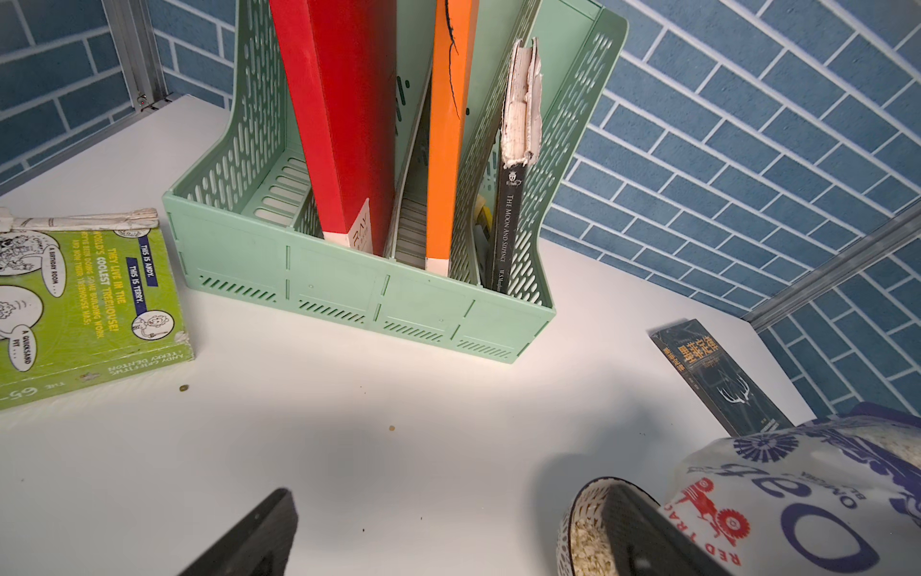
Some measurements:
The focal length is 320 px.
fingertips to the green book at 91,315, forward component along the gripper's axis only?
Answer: About 13.3 centimeters along the axis.
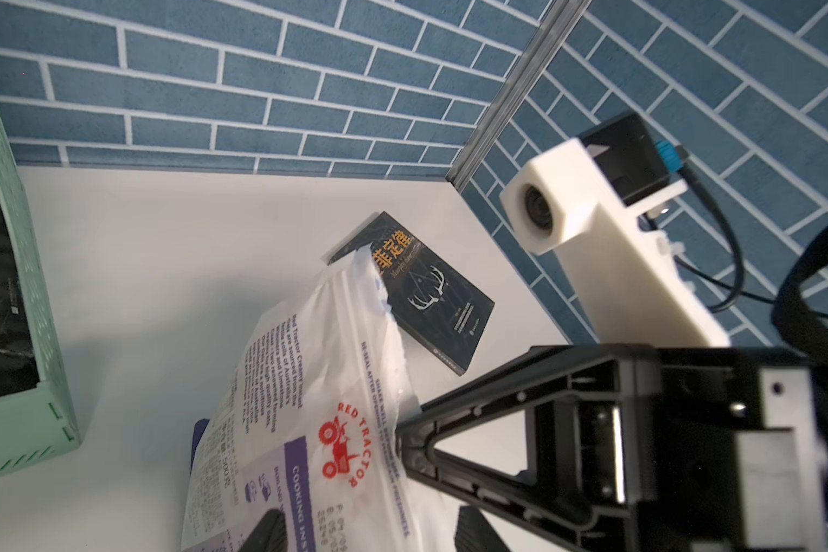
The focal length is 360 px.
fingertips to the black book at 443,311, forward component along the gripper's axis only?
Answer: About 35.3 centimeters along the axis.
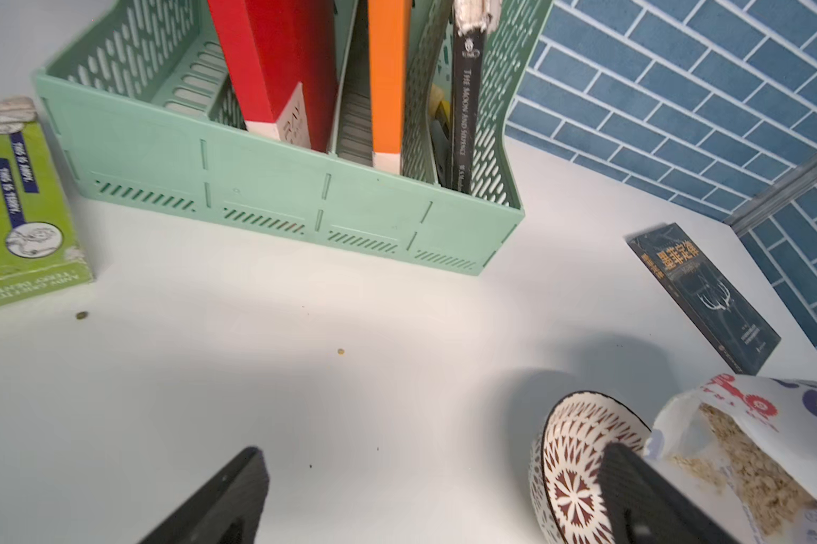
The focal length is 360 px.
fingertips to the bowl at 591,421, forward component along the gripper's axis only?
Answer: About 12.3 centimeters along the axis.
